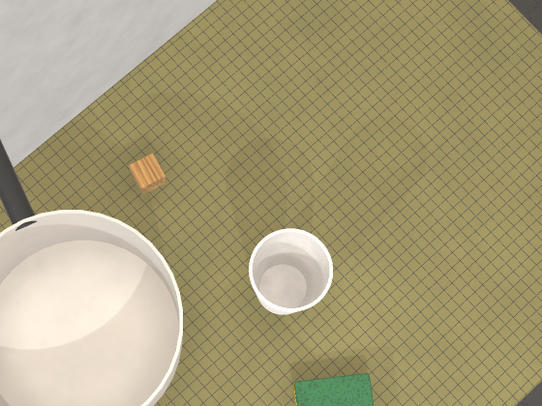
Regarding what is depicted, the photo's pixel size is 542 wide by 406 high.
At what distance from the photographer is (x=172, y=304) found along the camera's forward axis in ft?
3.603

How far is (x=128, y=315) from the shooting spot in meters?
1.093

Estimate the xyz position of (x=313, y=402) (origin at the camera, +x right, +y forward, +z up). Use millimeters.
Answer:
(40, 1061, -188)

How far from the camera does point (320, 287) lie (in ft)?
3.385

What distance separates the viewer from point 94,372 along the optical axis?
107.9cm

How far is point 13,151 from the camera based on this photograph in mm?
1820

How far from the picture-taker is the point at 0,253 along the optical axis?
1.030 m

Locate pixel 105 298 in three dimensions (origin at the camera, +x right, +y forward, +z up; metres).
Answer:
(-0.160, 1.096, -0.093)

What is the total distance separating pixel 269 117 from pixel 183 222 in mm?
140

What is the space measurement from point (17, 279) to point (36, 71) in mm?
600

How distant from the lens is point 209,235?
1120 millimetres

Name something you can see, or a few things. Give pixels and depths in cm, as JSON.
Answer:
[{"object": "cup", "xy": [290, 271], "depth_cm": 111.2}, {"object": "pot", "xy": [59, 305], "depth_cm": 109.1}]

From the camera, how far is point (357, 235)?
1128 millimetres

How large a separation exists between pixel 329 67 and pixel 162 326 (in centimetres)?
31.6
